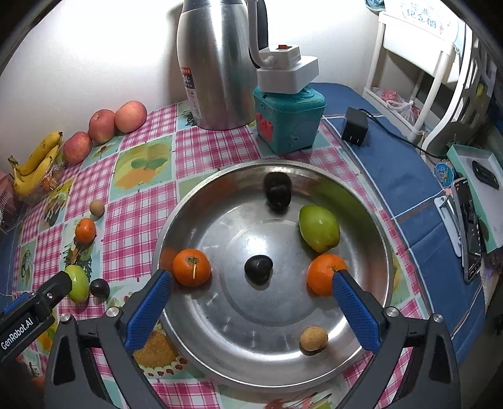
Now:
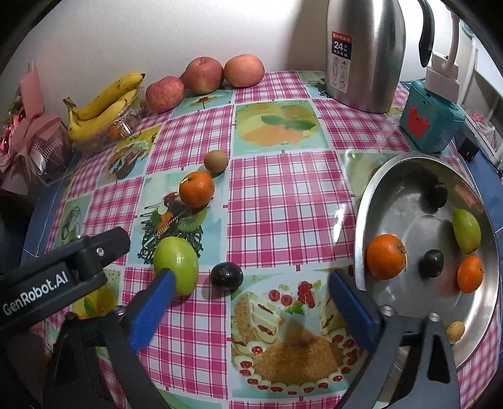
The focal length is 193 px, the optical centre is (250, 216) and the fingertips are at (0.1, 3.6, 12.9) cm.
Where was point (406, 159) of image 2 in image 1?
[227, 172]
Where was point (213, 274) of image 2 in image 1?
[90, 287]
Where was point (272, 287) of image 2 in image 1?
[125, 294]
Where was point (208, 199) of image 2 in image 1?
[92, 237]
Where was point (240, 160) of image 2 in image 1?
[112, 204]
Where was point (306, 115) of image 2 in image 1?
[163, 152]
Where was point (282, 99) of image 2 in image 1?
[153, 139]
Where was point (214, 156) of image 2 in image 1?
[93, 205]
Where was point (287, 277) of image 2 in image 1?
[132, 286]
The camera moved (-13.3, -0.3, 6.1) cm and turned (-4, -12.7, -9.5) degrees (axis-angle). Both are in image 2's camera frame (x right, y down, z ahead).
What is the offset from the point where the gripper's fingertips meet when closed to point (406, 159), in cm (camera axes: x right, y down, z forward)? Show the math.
Same point in image 1: (227, 172)
Lens distortion: too large to triangulate
Depth by eye ~ 14.2 cm
Right of the camera ~ 15.8 cm
Down from the camera ~ -5.8 cm
From the fingertips = (right, down, depth) - fingertips = (15.8, -5.8, 14.2) - (0.1, 3.6, 12.9) = (15.7, -9.4, 1.3) cm
Between the fingers? no
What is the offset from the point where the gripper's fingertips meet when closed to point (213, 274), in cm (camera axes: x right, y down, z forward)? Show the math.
Same point in image 1: (90, 287)
Lens distortion: too large to triangulate
Depth by eye ~ 14.3 cm
Right of the camera ~ -2.9 cm
Down from the camera ~ 4.5 cm
From the fingertips = (right, down, depth) - fingertips = (-2.9, 4.5, 14.3) - (0.1, 3.6, 12.9) = (-3.0, 0.9, 1.4) cm
Between the fingers? maybe
